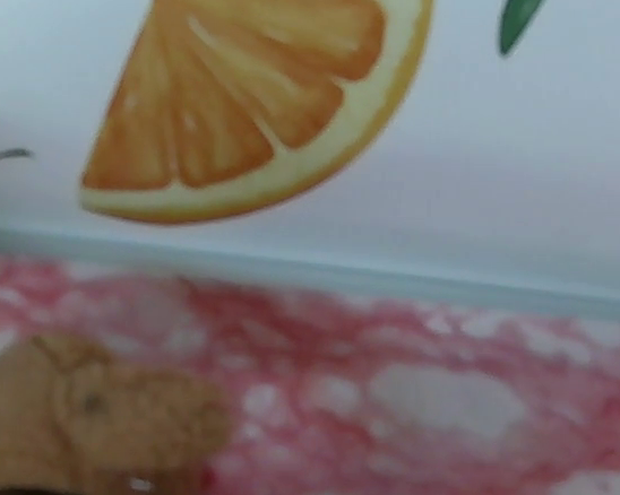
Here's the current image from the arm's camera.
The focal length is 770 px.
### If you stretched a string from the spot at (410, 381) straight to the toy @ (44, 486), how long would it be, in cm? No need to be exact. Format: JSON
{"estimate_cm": 21}

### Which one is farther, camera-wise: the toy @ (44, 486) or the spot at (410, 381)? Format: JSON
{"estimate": "spot at (410, 381)"}

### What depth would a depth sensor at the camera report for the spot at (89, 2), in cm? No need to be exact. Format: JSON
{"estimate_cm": 35}

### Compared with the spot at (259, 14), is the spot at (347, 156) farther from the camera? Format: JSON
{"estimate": true}

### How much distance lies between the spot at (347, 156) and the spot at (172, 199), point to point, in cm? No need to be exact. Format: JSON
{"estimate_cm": 12}

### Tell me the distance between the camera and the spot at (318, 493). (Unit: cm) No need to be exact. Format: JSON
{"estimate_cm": 37}

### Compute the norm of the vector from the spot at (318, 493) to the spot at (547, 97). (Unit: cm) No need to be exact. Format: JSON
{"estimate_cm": 23}

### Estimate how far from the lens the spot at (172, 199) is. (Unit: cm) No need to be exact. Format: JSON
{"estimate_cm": 46}

